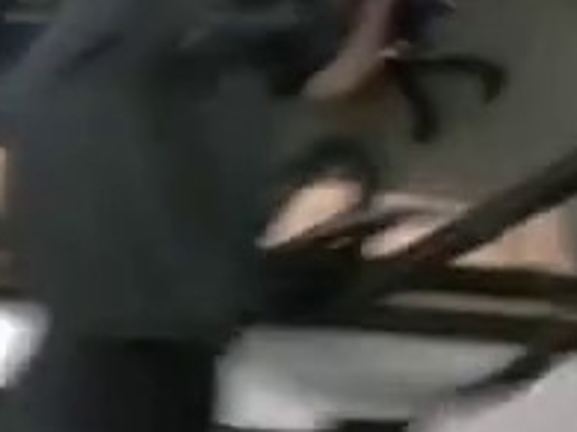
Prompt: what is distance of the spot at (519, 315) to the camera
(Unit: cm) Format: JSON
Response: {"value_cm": 75.2}

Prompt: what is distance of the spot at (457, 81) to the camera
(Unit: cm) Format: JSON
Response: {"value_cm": 300.4}

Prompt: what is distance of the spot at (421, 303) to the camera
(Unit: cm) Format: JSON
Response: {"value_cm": 74.5}

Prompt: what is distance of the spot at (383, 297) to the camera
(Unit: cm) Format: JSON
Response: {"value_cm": 72.2}

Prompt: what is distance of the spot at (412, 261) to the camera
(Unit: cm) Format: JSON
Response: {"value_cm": 70.3}

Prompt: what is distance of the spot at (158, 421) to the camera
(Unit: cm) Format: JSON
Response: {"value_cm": 24.6}

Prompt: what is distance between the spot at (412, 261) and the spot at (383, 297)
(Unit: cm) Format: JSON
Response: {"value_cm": 3.9}

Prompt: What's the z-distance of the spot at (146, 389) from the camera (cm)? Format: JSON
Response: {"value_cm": 24.6}

